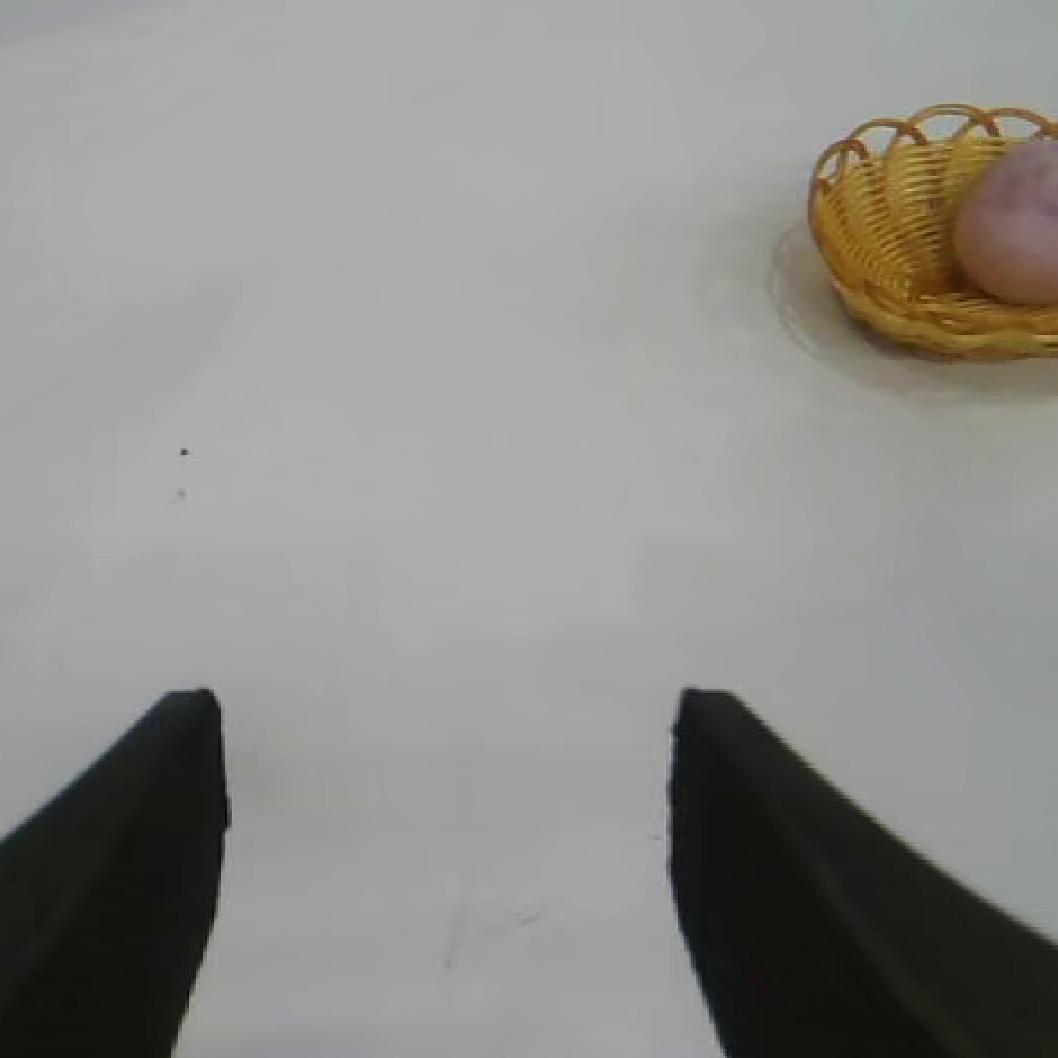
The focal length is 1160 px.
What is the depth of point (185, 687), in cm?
34.5
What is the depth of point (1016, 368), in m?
0.421
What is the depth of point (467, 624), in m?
0.357
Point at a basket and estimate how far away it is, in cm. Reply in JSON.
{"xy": [874, 248], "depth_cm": 44.1}
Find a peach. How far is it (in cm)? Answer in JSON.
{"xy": [1047, 219], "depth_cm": 40.3}
